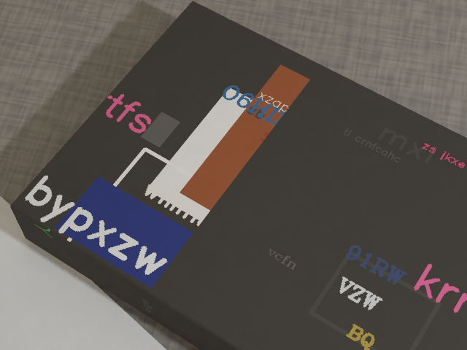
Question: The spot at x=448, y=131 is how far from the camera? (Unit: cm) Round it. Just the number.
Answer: 43

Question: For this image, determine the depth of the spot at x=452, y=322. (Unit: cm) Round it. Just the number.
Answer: 38

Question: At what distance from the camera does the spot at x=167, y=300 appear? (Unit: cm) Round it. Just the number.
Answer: 39

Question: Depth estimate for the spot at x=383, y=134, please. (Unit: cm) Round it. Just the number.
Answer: 43

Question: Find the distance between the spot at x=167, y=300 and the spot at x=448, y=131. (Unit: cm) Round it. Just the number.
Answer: 16

